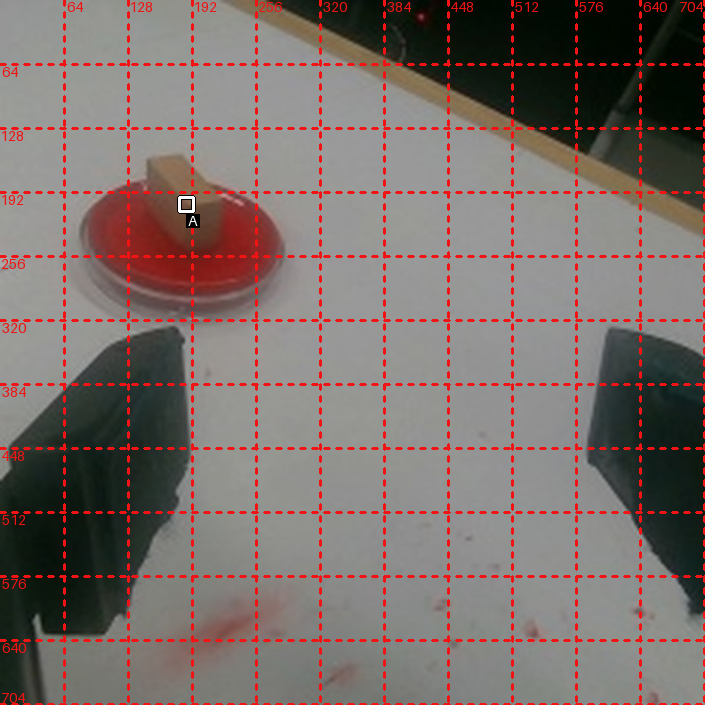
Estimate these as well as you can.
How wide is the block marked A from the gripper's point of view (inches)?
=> 0.9 inches
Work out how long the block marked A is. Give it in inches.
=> 1.5 inches
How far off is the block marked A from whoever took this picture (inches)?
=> 9.1 inches
